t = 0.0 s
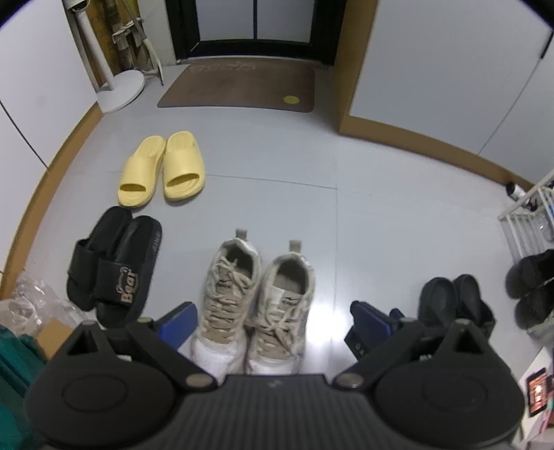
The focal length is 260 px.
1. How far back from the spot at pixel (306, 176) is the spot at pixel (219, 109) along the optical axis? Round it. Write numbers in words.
eleven centimetres
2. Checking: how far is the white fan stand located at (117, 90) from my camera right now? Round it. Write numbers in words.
seventy-nine centimetres
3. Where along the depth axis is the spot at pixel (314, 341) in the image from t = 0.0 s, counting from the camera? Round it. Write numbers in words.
forty-nine centimetres
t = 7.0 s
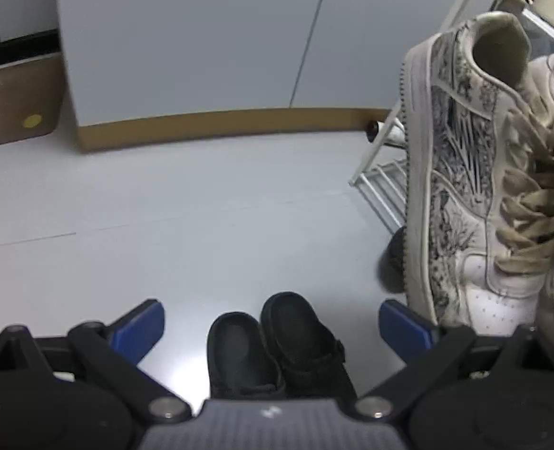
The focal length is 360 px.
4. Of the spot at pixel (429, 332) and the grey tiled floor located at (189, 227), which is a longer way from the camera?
the grey tiled floor located at (189, 227)
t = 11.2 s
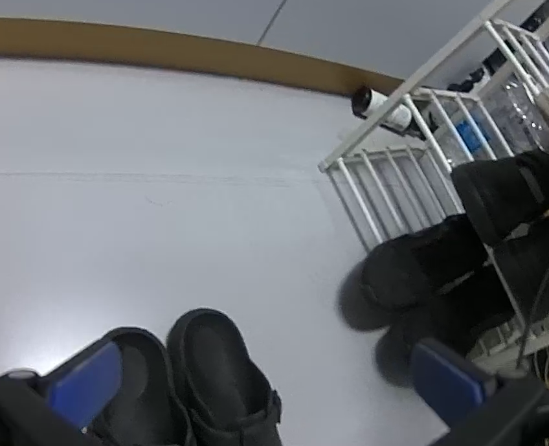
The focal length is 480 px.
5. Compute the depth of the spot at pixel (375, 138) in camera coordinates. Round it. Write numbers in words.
ninety-three centimetres
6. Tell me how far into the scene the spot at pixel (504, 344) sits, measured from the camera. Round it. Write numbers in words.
sixty-eight centimetres
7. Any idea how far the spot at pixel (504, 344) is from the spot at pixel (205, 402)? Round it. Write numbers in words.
forty-eight centimetres
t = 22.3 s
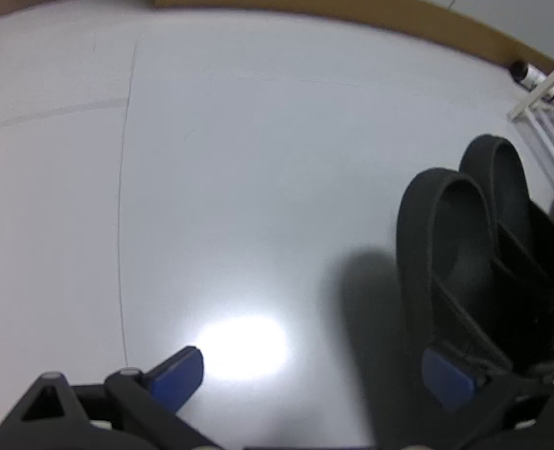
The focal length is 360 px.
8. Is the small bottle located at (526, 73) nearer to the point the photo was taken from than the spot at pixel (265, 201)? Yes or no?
no
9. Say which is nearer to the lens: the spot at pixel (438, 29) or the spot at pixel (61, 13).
the spot at pixel (61, 13)
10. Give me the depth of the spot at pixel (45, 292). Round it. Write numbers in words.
twenty-seven centimetres
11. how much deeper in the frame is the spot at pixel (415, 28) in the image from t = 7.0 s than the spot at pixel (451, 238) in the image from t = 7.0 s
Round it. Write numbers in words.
forty-eight centimetres
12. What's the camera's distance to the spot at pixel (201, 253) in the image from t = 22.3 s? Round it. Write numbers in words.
thirty-two centimetres
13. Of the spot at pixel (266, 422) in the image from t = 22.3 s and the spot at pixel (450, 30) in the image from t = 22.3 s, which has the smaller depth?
the spot at pixel (266, 422) in the image from t = 22.3 s
